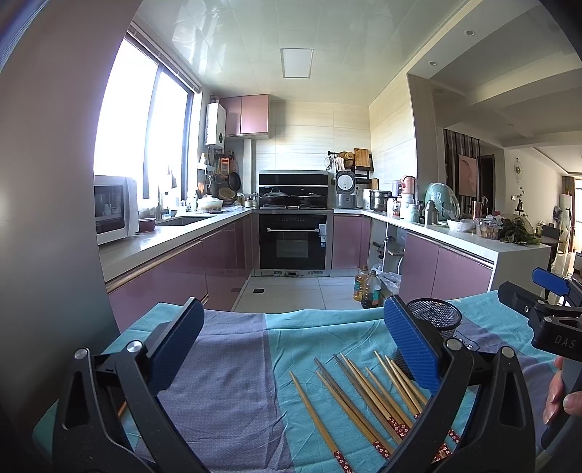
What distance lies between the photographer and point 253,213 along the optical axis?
2.45 meters

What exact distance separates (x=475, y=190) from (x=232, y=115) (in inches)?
162.25

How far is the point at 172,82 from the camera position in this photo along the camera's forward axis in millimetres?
1562

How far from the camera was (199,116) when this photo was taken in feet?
6.81

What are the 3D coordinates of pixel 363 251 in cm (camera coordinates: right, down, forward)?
(81.3, 20.1, 245.6)

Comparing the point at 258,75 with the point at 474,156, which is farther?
the point at 474,156

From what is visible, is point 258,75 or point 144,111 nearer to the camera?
point 144,111

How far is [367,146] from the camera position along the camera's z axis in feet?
9.14

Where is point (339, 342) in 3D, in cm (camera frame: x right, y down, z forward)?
(7.7, 17.3, 32.5)

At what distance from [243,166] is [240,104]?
2.721ft

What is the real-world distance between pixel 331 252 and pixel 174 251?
1.95 meters

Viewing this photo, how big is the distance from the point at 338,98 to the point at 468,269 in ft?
8.62

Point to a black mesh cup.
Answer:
[434, 314]

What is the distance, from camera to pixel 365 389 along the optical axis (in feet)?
0.72

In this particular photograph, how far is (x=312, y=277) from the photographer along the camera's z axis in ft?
8.31

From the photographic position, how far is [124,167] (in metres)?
1.20

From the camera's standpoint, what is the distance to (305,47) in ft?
4.64

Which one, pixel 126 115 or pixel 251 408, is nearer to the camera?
pixel 251 408
